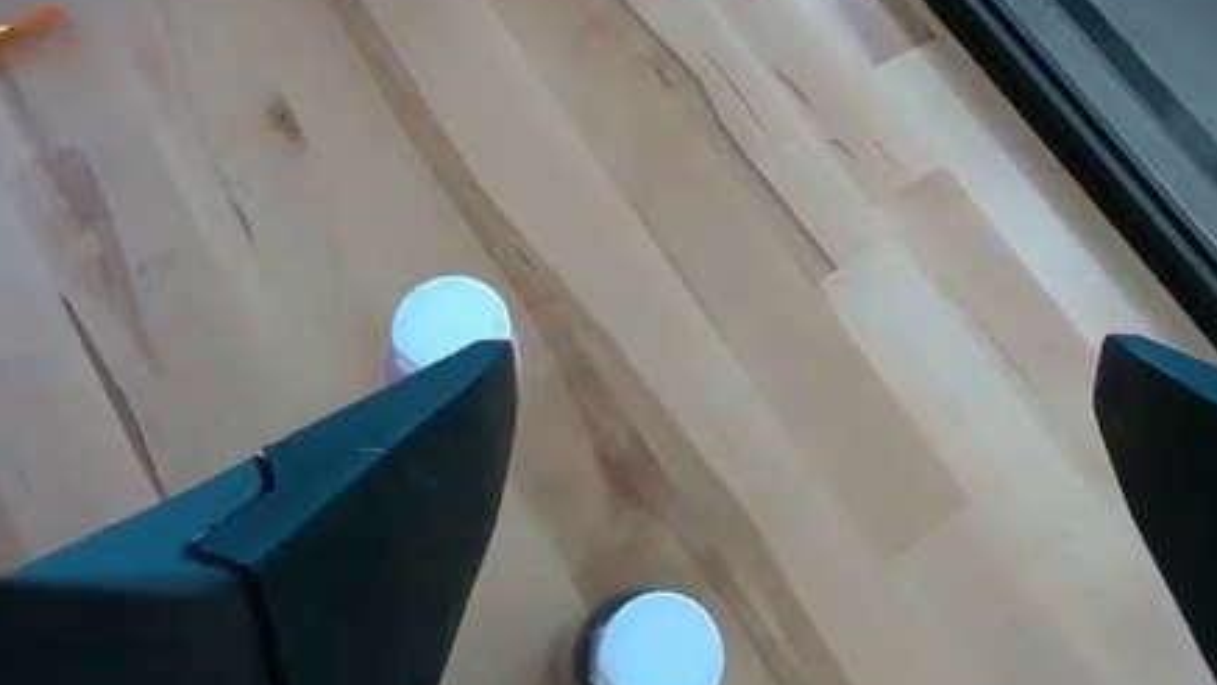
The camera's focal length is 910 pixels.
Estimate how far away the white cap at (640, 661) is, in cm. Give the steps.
Real size: about 2.7 cm
Endpoints: (594, 661), (722, 661)
Size in the image = 722 - 594 = 128 px
Distance from the camera = focal length * real size / size in the image = 910 * 2.7 / 128 = 19.2 cm
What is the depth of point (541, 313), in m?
0.318
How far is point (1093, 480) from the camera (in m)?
0.343
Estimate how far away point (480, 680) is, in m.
0.264
